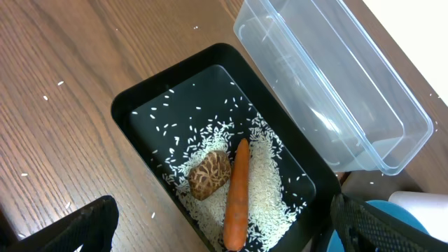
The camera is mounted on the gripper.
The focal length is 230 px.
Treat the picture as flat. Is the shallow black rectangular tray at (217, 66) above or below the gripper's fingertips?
Above.
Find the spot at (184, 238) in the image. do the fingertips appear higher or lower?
Higher.
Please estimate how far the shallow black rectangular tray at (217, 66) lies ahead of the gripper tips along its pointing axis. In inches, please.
11.1 inches.
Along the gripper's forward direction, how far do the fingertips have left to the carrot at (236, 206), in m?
0.129 metres.
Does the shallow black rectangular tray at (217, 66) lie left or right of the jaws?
Left.
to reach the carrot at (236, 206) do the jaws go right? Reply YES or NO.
YES.
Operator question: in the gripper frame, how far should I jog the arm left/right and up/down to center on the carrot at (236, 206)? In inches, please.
0.6 inches right and 5.2 inches down.
